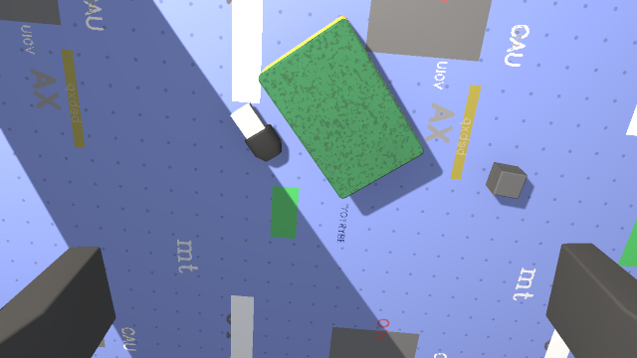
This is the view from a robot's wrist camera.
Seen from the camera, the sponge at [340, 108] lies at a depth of 0.254 m.
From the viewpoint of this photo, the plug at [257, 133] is 0.279 m away.
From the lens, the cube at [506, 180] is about 0.281 m away.
